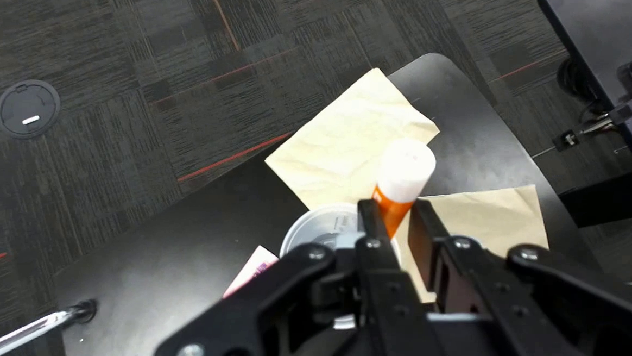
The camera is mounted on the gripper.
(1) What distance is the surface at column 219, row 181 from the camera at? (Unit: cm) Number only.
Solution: 42.0
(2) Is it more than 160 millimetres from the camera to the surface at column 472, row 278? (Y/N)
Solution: N
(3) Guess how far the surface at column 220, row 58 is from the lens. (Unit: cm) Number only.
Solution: 148.0
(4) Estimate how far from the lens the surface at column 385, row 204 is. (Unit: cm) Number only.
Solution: 16.0
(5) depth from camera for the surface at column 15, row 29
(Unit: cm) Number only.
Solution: 148.4
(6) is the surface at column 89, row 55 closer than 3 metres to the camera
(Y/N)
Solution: Y
